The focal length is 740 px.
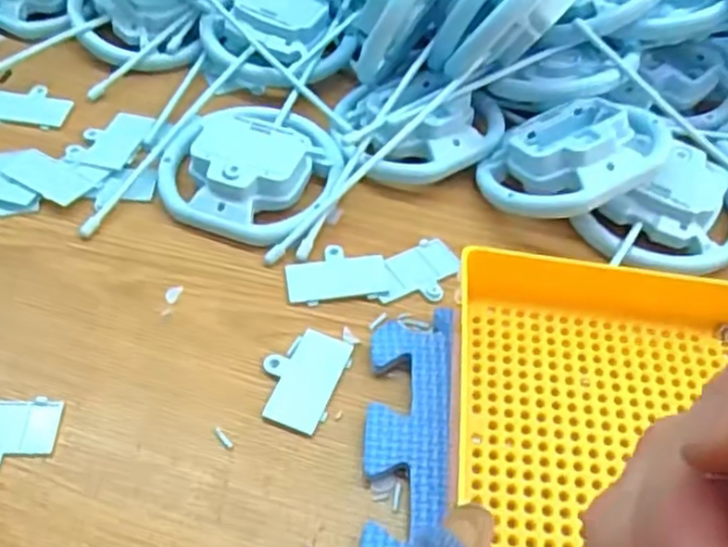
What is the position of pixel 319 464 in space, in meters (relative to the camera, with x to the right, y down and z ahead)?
(-0.020, 0.084, 0.322)

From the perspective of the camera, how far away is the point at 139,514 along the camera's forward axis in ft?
0.988

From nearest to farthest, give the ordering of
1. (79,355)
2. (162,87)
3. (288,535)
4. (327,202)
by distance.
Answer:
1. (288,535)
2. (79,355)
3. (327,202)
4. (162,87)

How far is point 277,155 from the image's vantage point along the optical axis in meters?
0.415

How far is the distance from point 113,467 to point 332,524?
97 millimetres

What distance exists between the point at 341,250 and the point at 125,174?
0.460 ft

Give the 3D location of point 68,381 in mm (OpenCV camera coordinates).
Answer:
(-139, 51, 341)

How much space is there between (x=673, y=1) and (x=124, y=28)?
0.363 meters

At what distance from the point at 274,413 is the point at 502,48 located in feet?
0.790

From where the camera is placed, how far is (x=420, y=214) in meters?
0.433

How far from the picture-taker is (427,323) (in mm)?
379

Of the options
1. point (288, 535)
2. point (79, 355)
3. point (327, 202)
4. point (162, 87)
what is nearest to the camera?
point (288, 535)

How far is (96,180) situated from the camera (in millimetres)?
427

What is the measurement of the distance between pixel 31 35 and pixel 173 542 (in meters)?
0.403

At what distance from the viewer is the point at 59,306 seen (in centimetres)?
36.7

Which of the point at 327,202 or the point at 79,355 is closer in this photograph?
the point at 79,355

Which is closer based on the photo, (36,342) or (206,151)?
(36,342)

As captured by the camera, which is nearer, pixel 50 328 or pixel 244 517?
pixel 244 517

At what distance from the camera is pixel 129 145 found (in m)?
0.453

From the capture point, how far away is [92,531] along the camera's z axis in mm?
295

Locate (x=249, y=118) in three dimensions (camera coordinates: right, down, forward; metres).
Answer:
(-0.068, -0.092, 0.435)

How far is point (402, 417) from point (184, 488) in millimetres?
98

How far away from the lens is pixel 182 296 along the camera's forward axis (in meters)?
0.379
